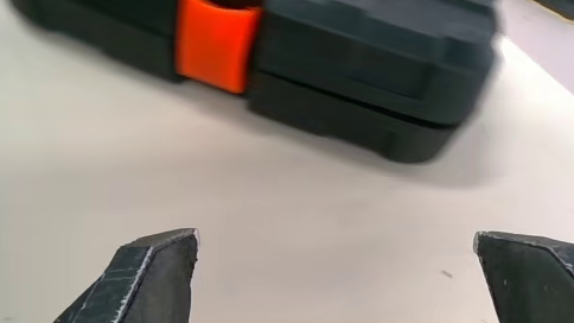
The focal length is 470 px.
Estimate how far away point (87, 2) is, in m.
0.208
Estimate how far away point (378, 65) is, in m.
0.197
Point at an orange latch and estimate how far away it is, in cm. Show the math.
Position in the image: (214, 35)
Opposite edges: (177, 31), (250, 46)
Size in the image = √((250 − 177)² + (46 − 31)²) = 75 px
True size ≈ 3.4 cm
Distance = focal length × true size ÷ size in the image = 470 × 3.4 ÷ 75 = 21.3 cm
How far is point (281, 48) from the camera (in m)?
0.198
